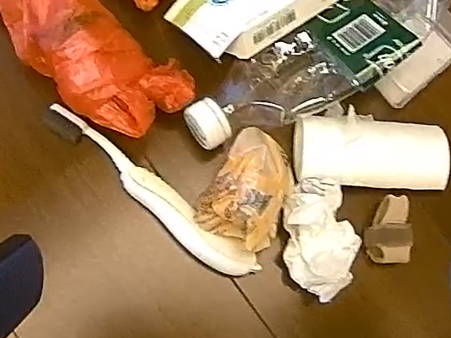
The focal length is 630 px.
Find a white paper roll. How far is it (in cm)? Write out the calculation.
Pixel: (351, 149)
Edge pixels: (368, 186), (375, 120)
Apparent size = √((375 - 368)² + (186 - 120)²) = 66 px
True size ≈ 4.7 cm
Distance from the camera = focal length × true size / apparent size = 630 × 4.7 / 66 = 44.9 cm
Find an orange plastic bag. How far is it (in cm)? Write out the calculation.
Pixel: (62, 32)
Edge pixels: (54, 79), (112, 15)
Apparent size = √((112 - 54)² + (79 - 15)²) = 86 px
True size ≈ 5.7 cm
Distance from the camera = focal length × true size / apparent size = 630 × 5.7 / 86 = 41.8 cm
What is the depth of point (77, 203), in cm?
41.2
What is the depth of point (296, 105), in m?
0.431
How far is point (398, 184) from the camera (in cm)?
44.3
